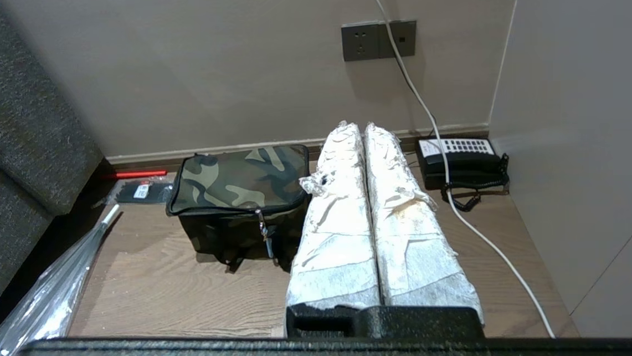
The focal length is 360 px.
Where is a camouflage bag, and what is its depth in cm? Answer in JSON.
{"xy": [239, 199], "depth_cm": 78.5}
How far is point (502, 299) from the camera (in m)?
0.730
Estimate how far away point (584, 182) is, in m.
0.621
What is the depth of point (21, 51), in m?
0.800
